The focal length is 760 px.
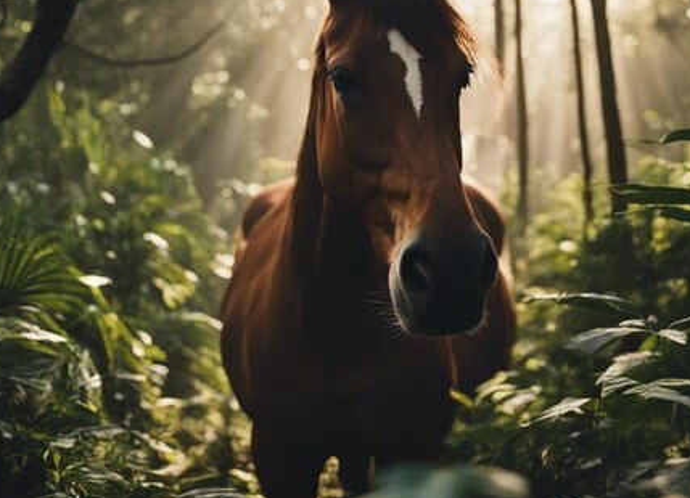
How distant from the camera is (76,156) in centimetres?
721

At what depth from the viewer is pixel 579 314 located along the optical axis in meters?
5.13

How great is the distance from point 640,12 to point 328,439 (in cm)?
2866

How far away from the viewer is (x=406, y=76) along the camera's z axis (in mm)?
2377

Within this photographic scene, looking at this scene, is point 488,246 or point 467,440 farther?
point 467,440

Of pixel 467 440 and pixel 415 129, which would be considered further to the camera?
pixel 467 440

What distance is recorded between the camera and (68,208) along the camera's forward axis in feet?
20.4

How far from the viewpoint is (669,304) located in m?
4.19

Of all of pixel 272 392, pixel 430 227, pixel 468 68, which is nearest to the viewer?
pixel 430 227

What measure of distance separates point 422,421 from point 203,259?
18.2ft

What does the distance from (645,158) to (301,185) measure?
5.96 meters

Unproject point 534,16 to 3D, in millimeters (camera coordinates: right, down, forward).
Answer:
(13167, -16169, 52701)

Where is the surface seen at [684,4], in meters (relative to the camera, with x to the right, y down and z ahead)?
(9.36, -6.78, 21.11)

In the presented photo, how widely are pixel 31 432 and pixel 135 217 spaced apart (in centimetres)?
363

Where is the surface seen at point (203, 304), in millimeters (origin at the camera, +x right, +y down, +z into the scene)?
(-1557, 609, 8256)

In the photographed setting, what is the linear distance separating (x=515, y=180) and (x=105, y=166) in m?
9.34

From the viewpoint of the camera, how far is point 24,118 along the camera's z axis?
27.4ft

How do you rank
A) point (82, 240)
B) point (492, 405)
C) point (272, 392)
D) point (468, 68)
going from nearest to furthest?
point (468, 68), point (272, 392), point (492, 405), point (82, 240)

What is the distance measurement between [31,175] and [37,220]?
2264 mm

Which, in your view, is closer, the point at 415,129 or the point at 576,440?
the point at 415,129

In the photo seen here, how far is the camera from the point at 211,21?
27277 mm

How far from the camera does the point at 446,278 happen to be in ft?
6.61

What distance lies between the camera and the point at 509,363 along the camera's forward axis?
215 inches
